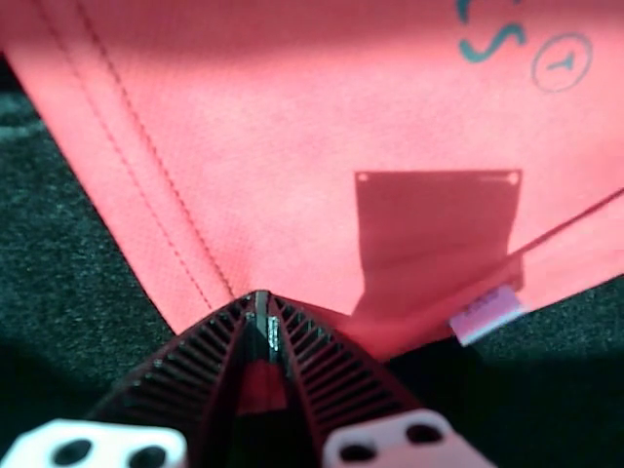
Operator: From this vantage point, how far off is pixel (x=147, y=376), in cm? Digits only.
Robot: 8.8
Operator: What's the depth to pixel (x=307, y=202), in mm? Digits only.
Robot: 113
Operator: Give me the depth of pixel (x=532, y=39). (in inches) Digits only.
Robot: 4.1
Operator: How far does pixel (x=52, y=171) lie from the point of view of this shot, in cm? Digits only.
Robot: 10.1
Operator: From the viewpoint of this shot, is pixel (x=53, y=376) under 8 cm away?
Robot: no
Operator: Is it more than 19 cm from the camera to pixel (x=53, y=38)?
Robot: no
